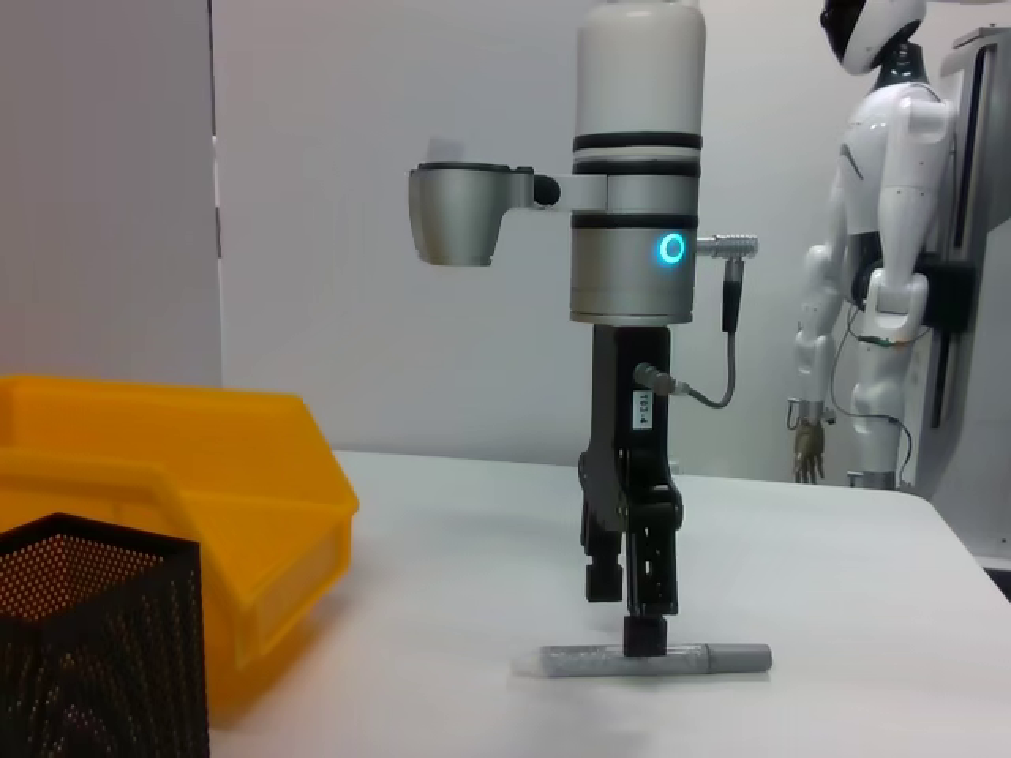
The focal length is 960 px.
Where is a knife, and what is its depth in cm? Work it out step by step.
Pixel: (656, 665)
Edge pixels: (521, 662), (771, 658)
Size in the image = √((771 - 521)² + (662 - 658)²) = 250 px
Physical size ≈ 12.5 cm
Depth = focal length · physical size / size in the image = 960 · 12.5 / 250 = 48.0 cm
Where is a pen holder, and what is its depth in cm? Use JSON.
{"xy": [95, 634], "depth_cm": 30.5}
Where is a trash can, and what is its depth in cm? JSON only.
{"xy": [239, 491], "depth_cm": 54.7}
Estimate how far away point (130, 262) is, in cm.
70.6
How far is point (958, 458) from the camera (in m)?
1.948
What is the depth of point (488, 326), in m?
0.835
